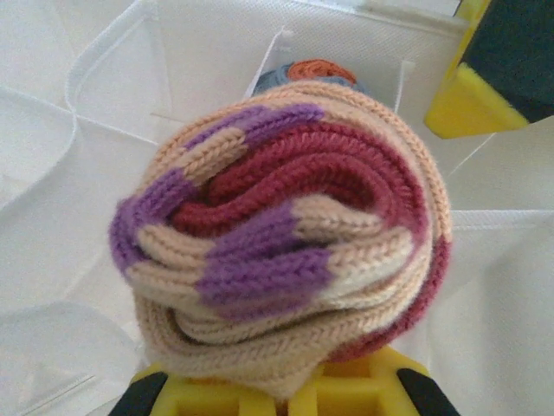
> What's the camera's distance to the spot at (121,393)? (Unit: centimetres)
Its depth is about 14.6 centimetres.
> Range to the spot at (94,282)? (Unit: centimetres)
About 17.0 centimetres.
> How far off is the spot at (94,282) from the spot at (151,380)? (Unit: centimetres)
Straight line: 12.9 centimetres.
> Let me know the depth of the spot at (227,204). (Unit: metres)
Approximately 0.054 metres.
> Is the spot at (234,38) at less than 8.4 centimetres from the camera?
No.
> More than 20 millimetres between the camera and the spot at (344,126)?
Yes.
